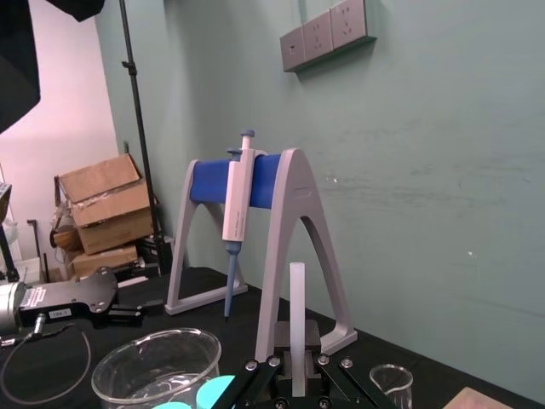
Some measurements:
Depth-wise, of the spot at pixel (0, 315) and the spot at pixel (42, 62), the nearer is the spot at pixel (0, 315).
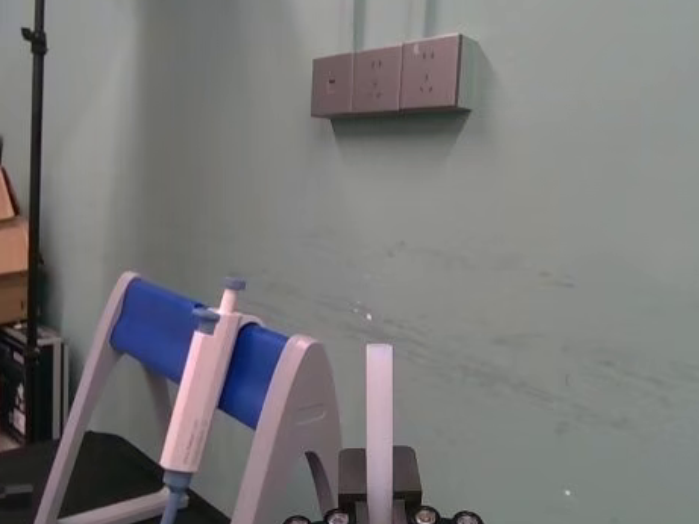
Depth-wise, of the spot at pixel (670, 223) and the spot at pixel (492, 55), the nearer is the spot at pixel (670, 223).
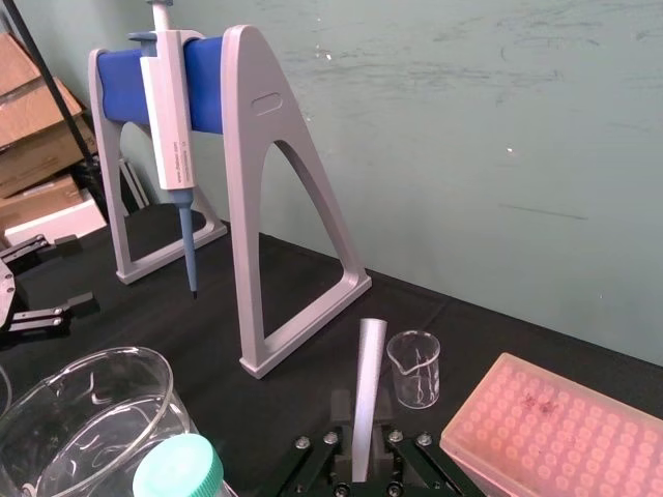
Depth-wise, of the spot at pixel (597, 37) and the spot at pixel (6, 238), the nearer is the spot at pixel (597, 37).
